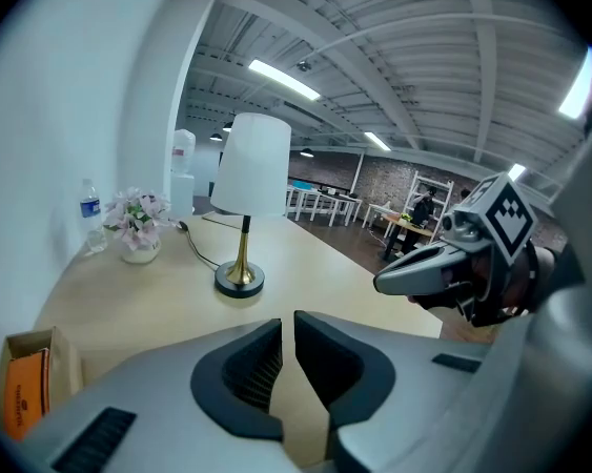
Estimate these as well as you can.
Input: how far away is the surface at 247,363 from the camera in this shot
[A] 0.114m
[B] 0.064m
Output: [B]
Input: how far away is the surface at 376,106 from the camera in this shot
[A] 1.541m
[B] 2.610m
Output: [B]
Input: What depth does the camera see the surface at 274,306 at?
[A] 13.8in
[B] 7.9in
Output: [A]
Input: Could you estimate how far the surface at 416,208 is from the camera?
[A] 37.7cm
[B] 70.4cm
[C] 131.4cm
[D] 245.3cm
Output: [D]
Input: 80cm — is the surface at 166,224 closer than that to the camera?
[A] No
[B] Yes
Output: [B]
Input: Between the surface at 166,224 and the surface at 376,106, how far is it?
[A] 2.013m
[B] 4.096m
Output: [B]
